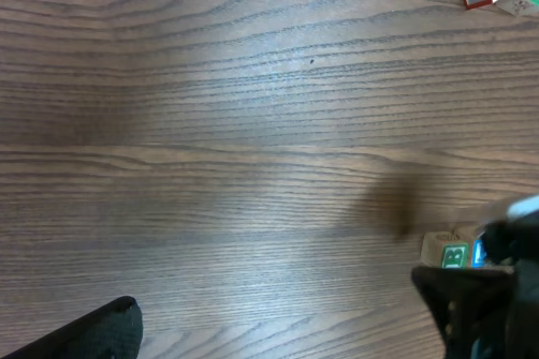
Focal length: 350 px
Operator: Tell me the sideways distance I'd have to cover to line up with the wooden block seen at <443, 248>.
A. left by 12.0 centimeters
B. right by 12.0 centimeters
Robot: B
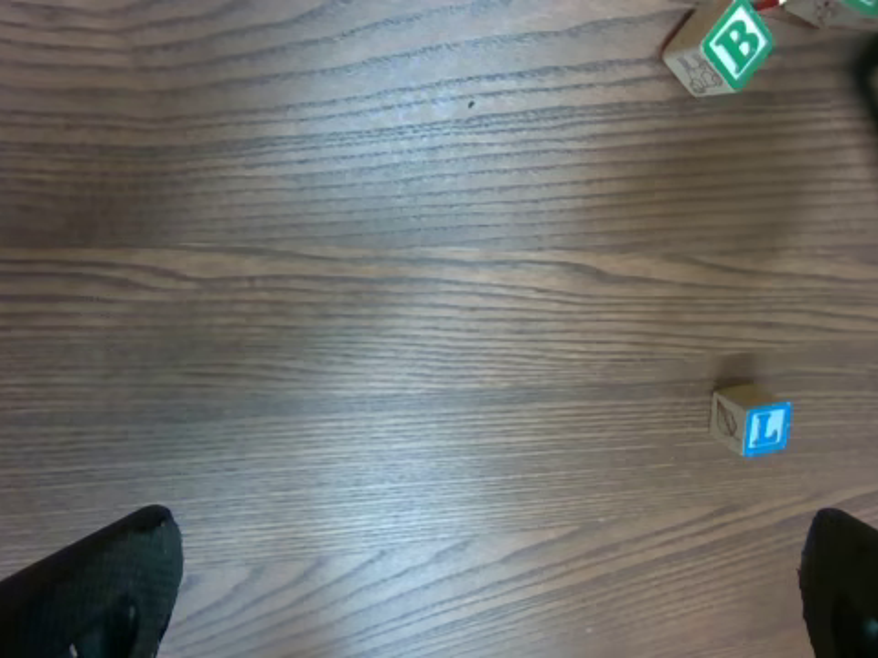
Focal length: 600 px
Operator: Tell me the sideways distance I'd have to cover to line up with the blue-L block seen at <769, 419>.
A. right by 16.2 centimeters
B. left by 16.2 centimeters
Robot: A
